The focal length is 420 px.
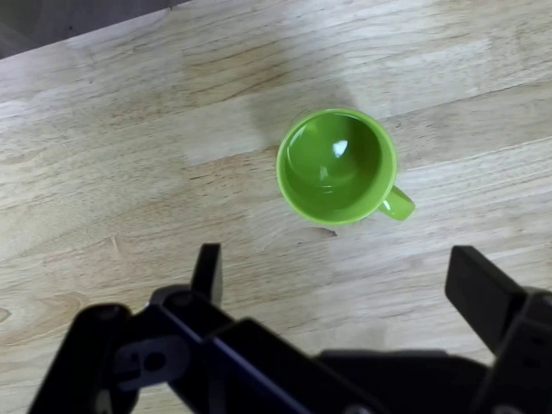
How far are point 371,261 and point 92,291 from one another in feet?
0.974

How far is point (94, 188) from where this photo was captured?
0.413 metres

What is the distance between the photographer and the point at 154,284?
44.3cm

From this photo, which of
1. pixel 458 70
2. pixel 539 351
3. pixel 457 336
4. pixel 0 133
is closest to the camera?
pixel 539 351

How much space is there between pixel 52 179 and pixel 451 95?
0.384 meters

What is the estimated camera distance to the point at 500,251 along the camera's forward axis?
0.419 metres

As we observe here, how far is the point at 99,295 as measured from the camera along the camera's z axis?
0.449 meters

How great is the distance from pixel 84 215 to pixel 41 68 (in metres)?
0.144

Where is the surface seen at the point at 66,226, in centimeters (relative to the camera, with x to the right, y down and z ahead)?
(-21.6, 2.0, 42.6)

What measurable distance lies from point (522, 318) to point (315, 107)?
30.4cm

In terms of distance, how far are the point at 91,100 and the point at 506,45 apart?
0.367 m

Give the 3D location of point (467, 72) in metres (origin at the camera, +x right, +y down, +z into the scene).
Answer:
(0.164, -0.115, 0.370)

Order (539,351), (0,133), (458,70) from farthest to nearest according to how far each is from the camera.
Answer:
1. (0,133)
2. (458,70)
3. (539,351)

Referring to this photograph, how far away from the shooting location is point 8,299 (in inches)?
17.93

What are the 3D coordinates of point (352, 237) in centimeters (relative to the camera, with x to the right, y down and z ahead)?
(7.5, 3.0, 41.9)

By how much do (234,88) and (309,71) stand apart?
0.223ft

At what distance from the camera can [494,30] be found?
0.360m

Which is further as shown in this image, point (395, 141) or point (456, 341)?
point (456, 341)

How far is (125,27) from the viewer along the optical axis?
1.207 feet

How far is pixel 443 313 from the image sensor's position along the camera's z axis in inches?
17.42

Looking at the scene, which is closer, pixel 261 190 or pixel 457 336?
pixel 261 190

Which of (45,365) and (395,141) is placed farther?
(45,365)

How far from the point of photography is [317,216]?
0.318 metres
